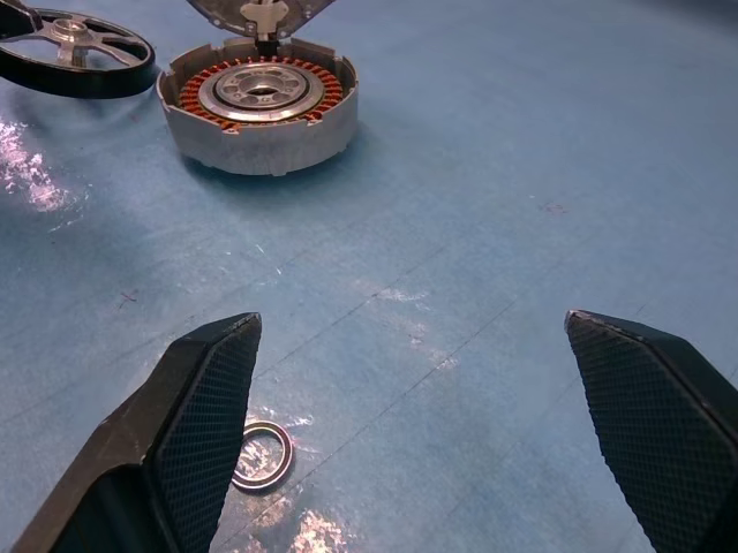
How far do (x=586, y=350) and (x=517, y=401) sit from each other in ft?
0.234

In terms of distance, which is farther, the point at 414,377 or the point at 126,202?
the point at 126,202

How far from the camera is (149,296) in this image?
18.0 centimetres

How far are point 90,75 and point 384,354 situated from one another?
0.713 feet

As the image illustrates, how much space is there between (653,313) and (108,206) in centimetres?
24.6

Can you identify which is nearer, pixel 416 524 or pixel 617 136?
pixel 416 524

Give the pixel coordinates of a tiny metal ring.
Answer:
(262, 455)

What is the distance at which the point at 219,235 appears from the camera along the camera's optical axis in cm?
20.3

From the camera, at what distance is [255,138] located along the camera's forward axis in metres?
0.208

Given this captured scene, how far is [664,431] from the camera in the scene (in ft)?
0.232

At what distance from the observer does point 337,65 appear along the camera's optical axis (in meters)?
0.256

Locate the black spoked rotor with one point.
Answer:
(74,52)

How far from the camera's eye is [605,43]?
1.188ft

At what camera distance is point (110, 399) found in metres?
0.153

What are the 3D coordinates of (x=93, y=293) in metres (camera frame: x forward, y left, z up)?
(0.180, 0.107, -0.007)

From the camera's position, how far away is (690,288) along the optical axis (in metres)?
0.202

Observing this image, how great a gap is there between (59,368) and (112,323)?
2.3 cm

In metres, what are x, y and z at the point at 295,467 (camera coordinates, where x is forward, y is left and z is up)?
(0.142, 0.021, -0.060)

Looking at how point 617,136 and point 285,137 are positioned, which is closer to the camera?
point 285,137
